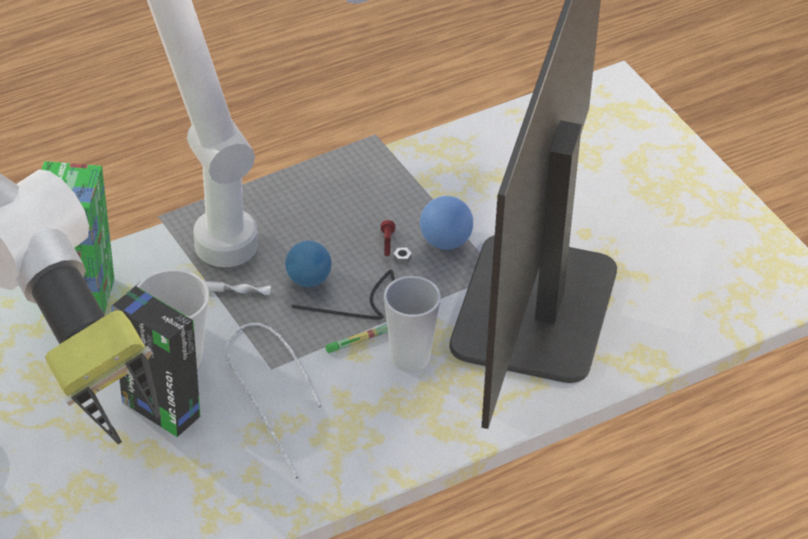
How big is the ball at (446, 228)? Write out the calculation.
Real size ≈ 6.5 cm
Opposite edges: (446, 195), (446, 248)
Size in the image = 248 - 195 = 53 px
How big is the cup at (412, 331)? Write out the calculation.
Real size ≈ 11.4 cm
Opposite edges: (412, 276), (412, 371)
Size in the image = 371 - 276 = 95 px
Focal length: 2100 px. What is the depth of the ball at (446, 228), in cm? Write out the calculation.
Distance from the camera = focal length × real size / size in the image = 2100 × 6.5 / 53 = 257.5 cm
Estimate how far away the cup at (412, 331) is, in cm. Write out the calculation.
Distance from the camera = focal length × real size / size in the image = 2100 × 11.4 / 95 = 252.0 cm
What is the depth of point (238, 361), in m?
2.474
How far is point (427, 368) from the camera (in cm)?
247.2
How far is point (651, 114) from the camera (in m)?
2.808
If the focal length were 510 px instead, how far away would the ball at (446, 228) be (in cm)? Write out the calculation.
Distance from the camera = focal length × real size / size in the image = 510 × 6.5 / 53 = 62.5 cm
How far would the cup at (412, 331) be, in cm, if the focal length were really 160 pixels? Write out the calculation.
Distance from the camera = focal length × real size / size in the image = 160 × 11.4 / 95 = 19.2 cm
